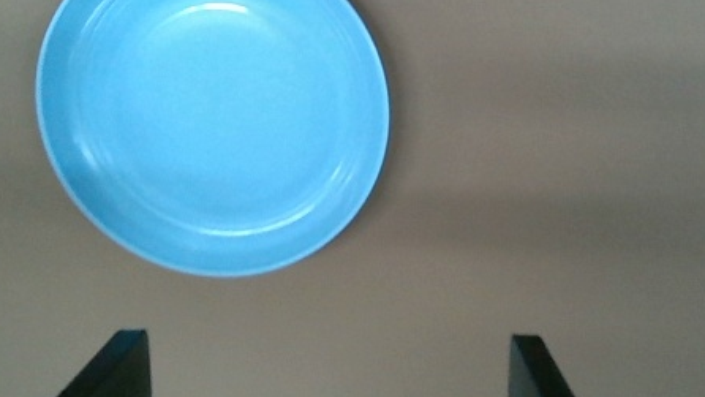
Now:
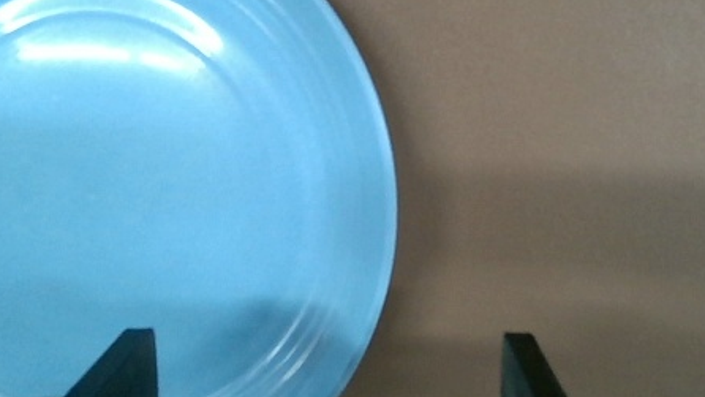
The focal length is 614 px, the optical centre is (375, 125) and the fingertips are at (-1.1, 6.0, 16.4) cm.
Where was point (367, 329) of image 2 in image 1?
[382, 159]
